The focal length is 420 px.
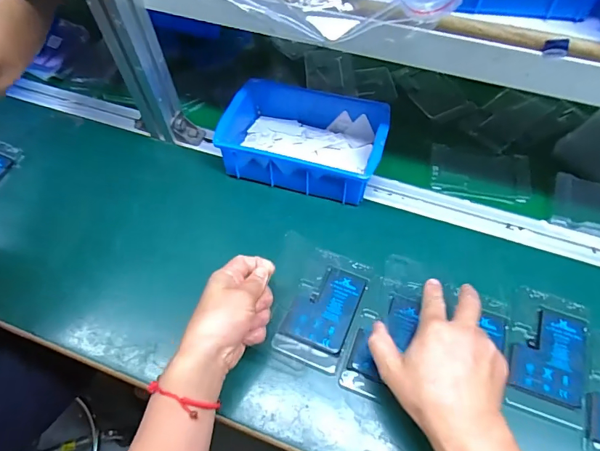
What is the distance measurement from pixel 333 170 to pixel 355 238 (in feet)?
0.30

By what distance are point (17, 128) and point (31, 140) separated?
0.03 meters

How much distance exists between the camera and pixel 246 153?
0.51m

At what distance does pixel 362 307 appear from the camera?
455 mm

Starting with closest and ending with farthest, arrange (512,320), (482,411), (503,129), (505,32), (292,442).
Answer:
(482,411) < (505,32) < (292,442) < (512,320) < (503,129)

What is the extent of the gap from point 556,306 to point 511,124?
0.27 m

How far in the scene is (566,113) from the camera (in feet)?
1.99

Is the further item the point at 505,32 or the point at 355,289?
the point at 355,289

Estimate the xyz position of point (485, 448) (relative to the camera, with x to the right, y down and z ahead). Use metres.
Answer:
(0.134, 0.161, 0.302)

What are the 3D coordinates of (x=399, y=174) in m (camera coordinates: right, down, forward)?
(0.134, -0.068, 0.559)

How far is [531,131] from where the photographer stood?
58.2 cm

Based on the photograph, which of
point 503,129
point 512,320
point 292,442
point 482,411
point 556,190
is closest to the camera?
point 482,411

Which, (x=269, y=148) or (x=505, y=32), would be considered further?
(x=269, y=148)

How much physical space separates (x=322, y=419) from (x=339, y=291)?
131mm

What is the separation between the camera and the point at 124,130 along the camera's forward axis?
23.56 inches

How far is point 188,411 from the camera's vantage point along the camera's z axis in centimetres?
34.5

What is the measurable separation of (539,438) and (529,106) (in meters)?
0.45

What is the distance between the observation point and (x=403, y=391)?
0.34 meters

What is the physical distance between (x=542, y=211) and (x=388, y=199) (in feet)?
0.62

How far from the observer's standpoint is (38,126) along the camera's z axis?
606mm

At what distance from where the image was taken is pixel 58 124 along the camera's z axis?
611mm

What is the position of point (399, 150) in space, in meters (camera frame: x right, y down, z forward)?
(0.139, -0.104, 0.580)

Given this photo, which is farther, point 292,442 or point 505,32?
point 292,442
